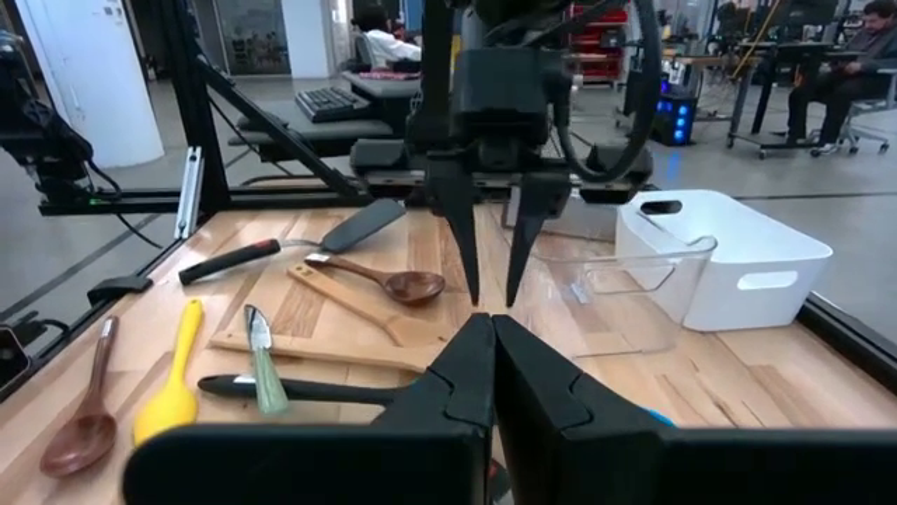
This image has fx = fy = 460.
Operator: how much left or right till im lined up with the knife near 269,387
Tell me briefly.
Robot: Looks like 14.5 cm to the left.
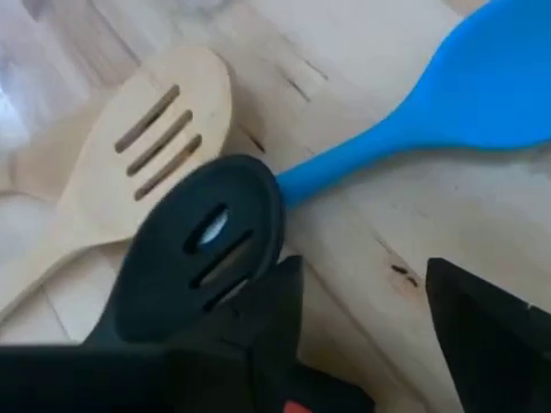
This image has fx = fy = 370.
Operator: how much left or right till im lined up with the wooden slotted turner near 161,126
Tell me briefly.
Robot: Looks like 7.8 cm to the left.
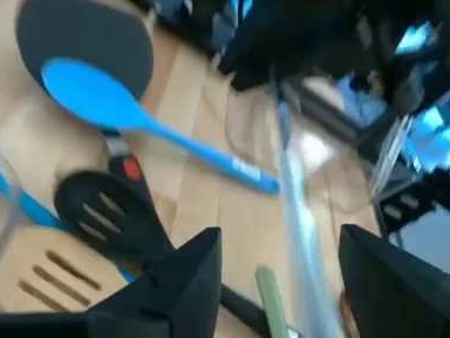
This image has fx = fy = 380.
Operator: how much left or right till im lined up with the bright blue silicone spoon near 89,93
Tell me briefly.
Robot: Looks like 15.2 cm to the left.
